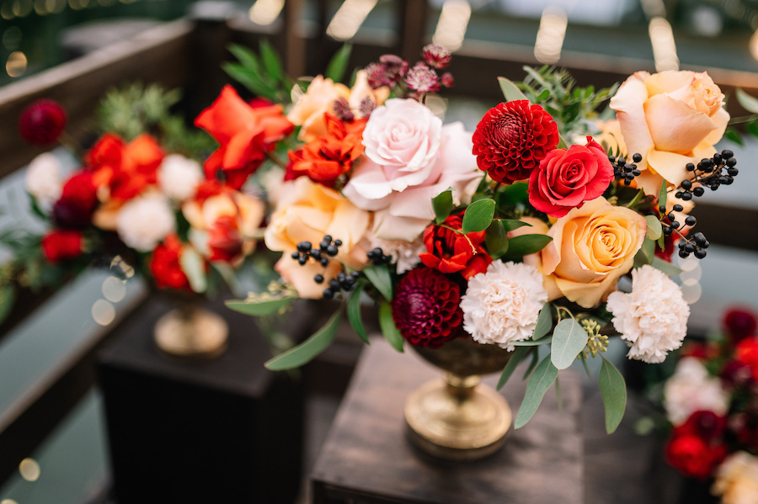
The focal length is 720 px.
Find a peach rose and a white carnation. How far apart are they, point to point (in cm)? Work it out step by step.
Peach rose: pixel (669, 123), depth ≈ 51.6 cm
White carnation: pixel (650, 315), depth ≈ 51.2 cm
Offset across the image ≈ 13.8 cm
Depth offset = 51.6 − 51.2 = 0.4 cm
Total distance = √(offset across the image² + depth offset²) = √(13.8² + 0.4²) = 13.8 cm
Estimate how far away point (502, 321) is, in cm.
52.2
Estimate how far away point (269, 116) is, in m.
0.63
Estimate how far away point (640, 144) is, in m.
0.53
